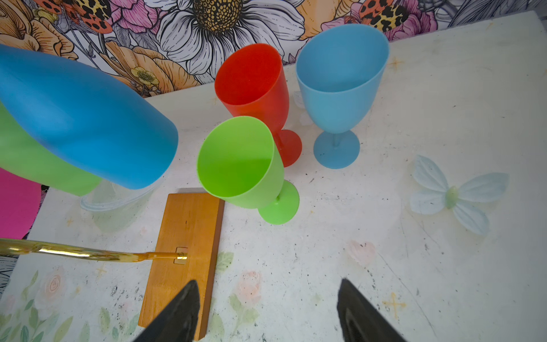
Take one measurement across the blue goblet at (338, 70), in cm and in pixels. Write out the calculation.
Actual size ~ 17.9 cm
Edges: (313, 151), (353, 24)
Size in pixels = sqrt((353 - 313)**2 + (151 - 24)**2) = 133 px
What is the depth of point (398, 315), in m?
0.24
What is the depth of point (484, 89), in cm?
29.1
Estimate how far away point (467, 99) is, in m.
0.29
